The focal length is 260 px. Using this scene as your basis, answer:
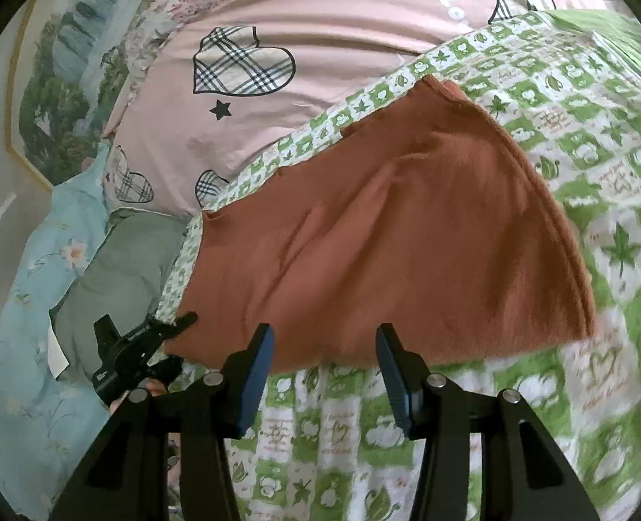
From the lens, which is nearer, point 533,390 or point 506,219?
point 533,390

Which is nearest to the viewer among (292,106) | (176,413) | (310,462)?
(176,413)

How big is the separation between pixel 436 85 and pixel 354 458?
0.32 m

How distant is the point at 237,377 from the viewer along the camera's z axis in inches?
3.18

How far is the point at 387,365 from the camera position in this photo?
0.10 meters

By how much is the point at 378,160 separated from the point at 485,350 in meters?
0.22

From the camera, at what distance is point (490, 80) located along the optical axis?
0.645ft

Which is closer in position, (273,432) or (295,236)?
(273,432)

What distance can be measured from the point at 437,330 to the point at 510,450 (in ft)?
0.31

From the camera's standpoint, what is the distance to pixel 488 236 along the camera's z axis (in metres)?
0.13

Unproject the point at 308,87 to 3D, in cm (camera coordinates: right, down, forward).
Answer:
(-2.2, -31.0, 40.5)

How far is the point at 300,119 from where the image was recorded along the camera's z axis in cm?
46.0

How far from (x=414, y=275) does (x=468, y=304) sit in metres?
0.04

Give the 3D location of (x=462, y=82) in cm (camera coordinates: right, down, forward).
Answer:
(16.5, -20.8, 22.5)

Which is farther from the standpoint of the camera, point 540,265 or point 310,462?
point 310,462

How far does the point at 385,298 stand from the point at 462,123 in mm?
160

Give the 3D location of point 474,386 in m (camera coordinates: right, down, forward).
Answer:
(0.077, 0.063, 0.106)

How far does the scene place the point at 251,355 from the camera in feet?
0.30

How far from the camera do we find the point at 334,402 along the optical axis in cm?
16.8

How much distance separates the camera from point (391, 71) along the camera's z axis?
1.181ft

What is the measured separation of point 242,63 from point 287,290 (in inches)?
16.17

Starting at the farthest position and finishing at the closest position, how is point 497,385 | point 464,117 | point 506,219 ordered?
point 464,117 → point 506,219 → point 497,385

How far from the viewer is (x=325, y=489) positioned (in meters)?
0.13
